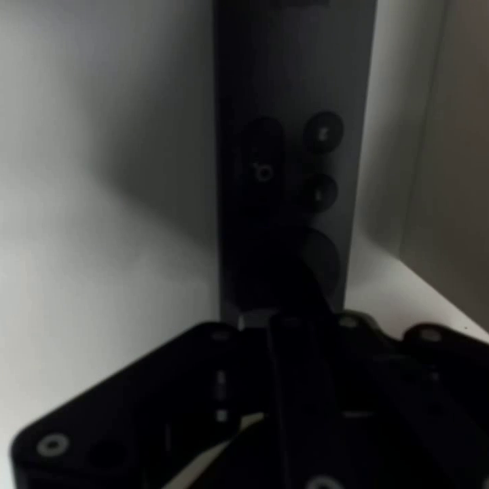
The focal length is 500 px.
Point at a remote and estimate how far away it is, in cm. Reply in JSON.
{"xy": [291, 43], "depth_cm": 13.6}
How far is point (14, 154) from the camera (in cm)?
14.1
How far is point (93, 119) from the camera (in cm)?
14.1
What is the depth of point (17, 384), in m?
0.175
